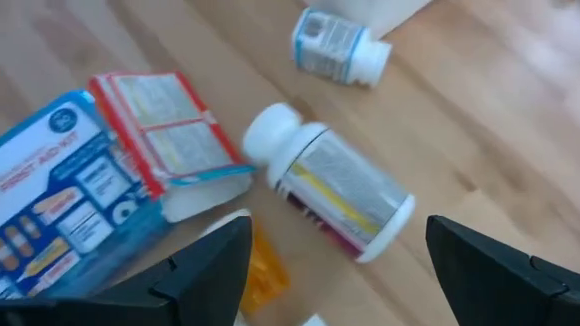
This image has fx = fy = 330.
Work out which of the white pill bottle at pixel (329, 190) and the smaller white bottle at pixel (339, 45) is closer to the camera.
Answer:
white pill bottle
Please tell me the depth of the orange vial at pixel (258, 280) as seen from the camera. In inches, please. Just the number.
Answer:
9.5
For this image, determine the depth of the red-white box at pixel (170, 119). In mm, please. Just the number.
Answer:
256
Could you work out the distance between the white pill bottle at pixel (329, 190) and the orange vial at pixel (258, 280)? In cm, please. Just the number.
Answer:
8.7
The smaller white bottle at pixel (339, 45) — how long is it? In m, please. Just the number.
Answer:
0.084
